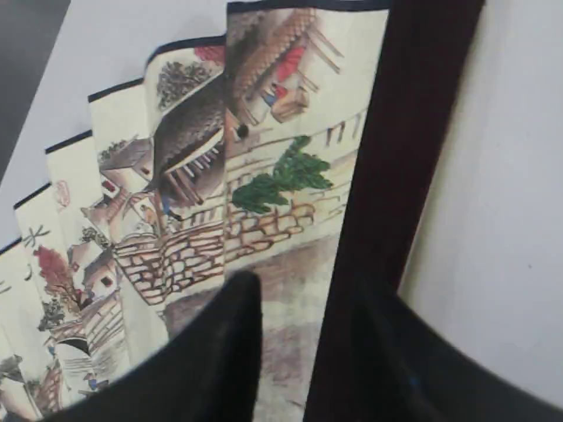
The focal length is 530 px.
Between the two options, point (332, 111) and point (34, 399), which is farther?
point (34, 399)

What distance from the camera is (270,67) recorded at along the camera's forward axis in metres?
0.18

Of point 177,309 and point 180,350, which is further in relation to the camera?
point 177,309

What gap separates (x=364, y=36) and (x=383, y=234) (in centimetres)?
6.1

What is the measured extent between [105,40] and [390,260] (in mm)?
191

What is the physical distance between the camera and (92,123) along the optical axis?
0.26 meters

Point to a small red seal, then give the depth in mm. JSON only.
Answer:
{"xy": [62, 193], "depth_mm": 290}

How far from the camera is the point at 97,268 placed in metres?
0.27

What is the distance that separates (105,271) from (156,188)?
0.06 meters

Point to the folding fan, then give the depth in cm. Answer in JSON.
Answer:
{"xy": [274, 175], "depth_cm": 18.3}

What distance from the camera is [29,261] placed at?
0.32 m

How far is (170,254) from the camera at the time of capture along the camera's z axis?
0.22 meters

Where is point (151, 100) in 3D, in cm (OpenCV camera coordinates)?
(-5.7, -4.8, 23.1)

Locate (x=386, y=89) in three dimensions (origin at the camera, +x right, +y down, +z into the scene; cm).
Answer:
(3.2, -3.7, 15.7)

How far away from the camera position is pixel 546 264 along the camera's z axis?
0.13m

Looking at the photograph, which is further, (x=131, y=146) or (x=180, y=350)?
(x=131, y=146)

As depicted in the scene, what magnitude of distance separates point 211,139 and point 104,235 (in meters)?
0.09

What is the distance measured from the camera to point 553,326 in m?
0.13

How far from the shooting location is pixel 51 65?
312 mm
